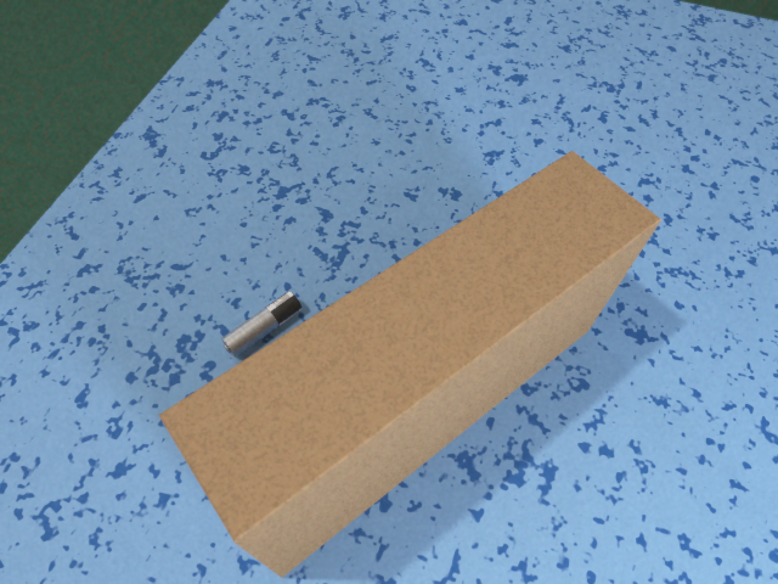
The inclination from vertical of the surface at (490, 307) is 90°.
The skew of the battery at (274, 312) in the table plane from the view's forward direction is 46°.
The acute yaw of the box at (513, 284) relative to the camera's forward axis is 50°.
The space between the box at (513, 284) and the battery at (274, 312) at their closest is 0.06 metres.
